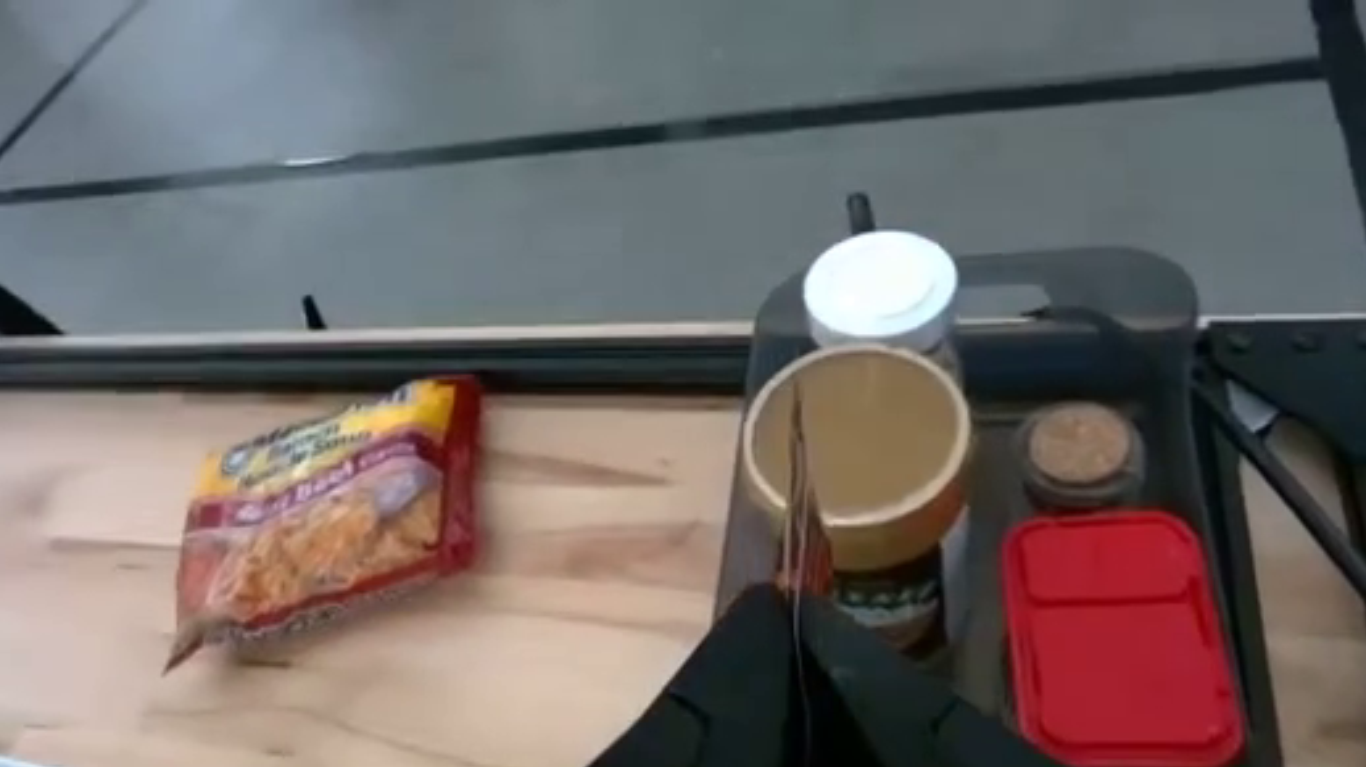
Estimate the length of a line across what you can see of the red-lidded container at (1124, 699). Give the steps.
True span ~ 5.0 cm
Edge pixels: (1011, 663), (1224, 648)
Apparent span = sqrt((1224 - 1011)**2 + (663 - 648)**2) = 214 px
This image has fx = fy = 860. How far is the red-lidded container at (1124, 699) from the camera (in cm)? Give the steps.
Distance = focal length * true span / apparent span = 860 * 5.0 / 214 = 20.1 cm
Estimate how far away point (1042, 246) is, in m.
1.567
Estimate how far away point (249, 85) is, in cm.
268.3
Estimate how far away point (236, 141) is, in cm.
250.9
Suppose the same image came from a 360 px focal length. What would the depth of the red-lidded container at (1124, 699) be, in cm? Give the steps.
Distance = focal length * true span / apparent span = 360 * 5.0 / 214 = 8.4 cm
